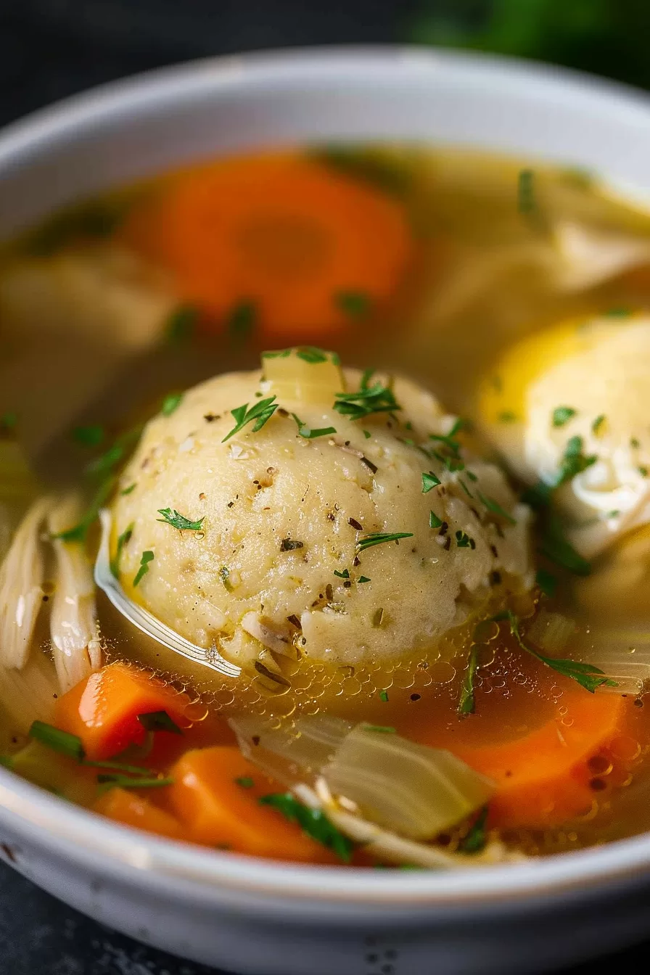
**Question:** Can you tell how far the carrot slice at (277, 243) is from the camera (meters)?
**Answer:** I'd say 0.233 m.

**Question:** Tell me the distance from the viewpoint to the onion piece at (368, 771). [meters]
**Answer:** It's 0.159 m away.

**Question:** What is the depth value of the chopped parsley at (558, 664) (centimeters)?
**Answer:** It's roughly 17.3 cm from the lens.

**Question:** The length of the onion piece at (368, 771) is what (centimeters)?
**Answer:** It measures roughly 2.7 cm.

